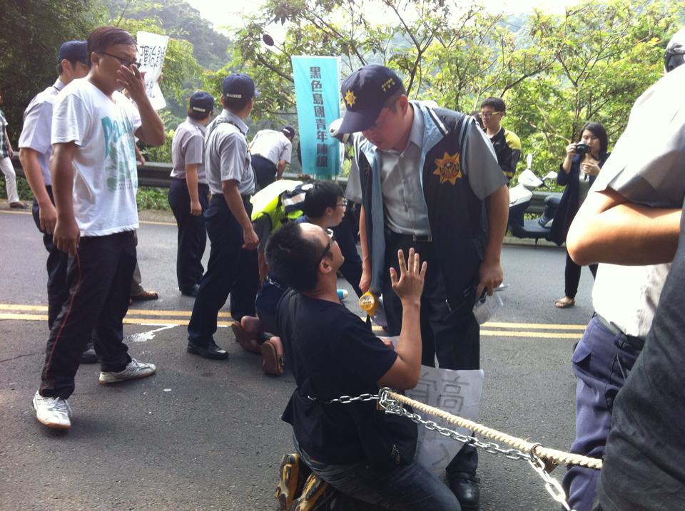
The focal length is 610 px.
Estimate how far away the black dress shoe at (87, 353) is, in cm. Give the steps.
Edges: (89, 343), (88, 364)
Real size across the line of sight ≈ 13.6 cm
Size in the image = √((89 − 88)² + (364 − 343)²) = 21 px
Depth = focal length × real size / size in the image = 610 × 13.6 / 21 = 395.0 cm
